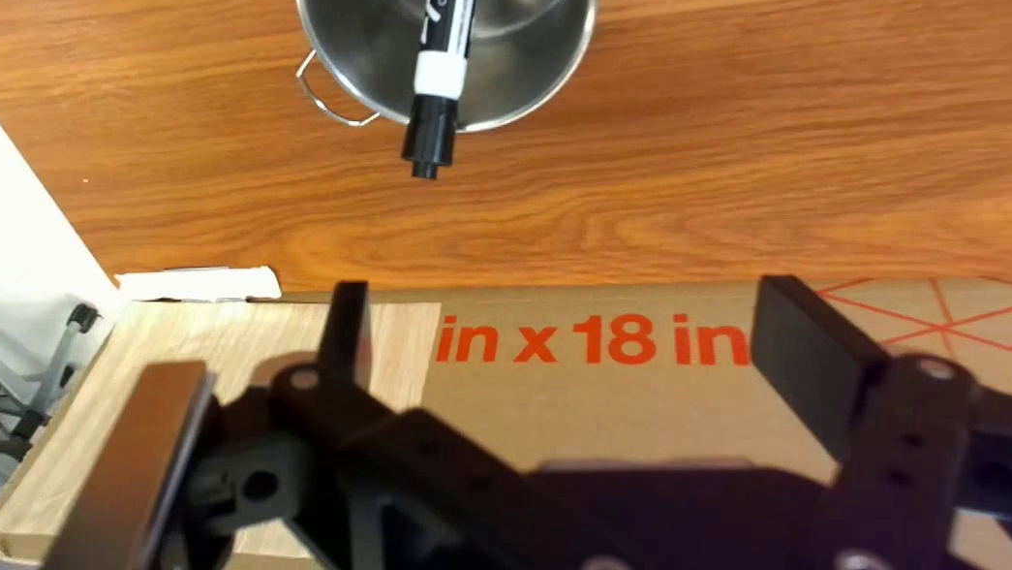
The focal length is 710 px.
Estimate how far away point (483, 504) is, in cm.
8.0
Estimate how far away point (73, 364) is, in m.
2.018
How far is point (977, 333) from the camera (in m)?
0.323
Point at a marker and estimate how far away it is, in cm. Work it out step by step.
Pixel: (417, 146)
Endpoints: (425, 19), (471, 27)
Size in pixels = √((471 - 425)² + (27 - 19)²) = 47 px
Real size ≈ 1.5 cm
Depth = focal length · real size / size in pixels = 710 · 1.5 / 47 = 22.7 cm
